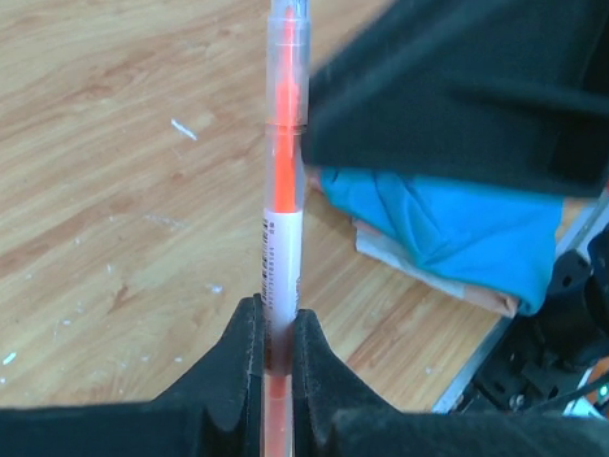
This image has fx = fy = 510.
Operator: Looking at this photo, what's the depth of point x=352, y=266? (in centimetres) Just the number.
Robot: 41.1
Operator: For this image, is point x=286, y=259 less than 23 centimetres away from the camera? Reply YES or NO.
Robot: YES
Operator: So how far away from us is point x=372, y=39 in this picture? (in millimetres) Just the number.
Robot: 127
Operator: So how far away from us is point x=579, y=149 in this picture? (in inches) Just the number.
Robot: 5.3
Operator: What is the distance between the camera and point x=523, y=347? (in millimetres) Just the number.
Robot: 417
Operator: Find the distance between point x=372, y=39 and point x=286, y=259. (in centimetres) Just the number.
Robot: 5.8
